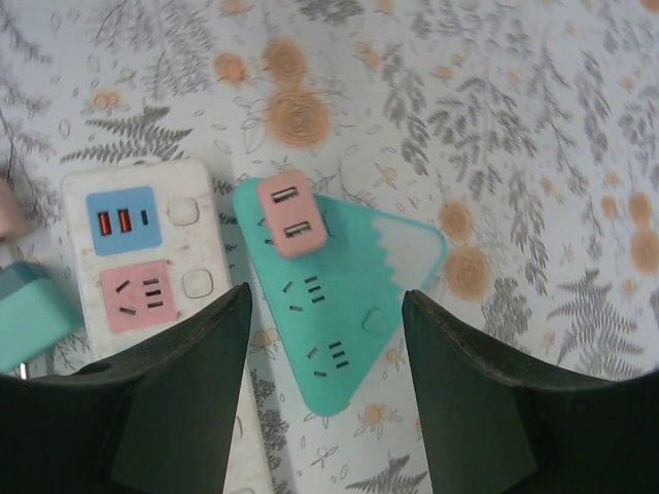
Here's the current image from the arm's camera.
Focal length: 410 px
Which way, left or right, should you tell someone standing in front of the camera and facing it to turn so the teal plug at (37, 314) is straight ahead?
Options: right | left
=> right
If the teal plug at (37, 314) and the pink plug at (291, 213) traded places, would the pink plug at (291, 213) end up to the right or left of the teal plug at (37, 314)?
Options: left | right
=> left
